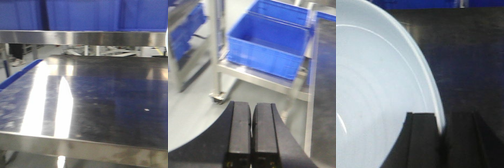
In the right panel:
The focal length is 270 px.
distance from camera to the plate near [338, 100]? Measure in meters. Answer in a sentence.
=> Measured from the camera, the plate near [338, 100] is 0.171 m away.
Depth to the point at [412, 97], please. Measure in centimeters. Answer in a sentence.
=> Looking through the camera, the point at [412, 97] is about 14.7 cm away.
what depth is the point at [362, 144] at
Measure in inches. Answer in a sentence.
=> In this image, the depth of the point at [362, 144] is roughly 6.4 in.
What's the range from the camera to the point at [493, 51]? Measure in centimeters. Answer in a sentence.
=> The z-distance from the camera to the point at [493, 51] is 47.8 cm.
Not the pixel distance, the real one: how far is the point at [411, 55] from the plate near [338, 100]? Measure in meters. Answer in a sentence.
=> The point at [411, 55] and the plate near [338, 100] are 0.059 m apart.
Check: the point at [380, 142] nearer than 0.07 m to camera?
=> No.
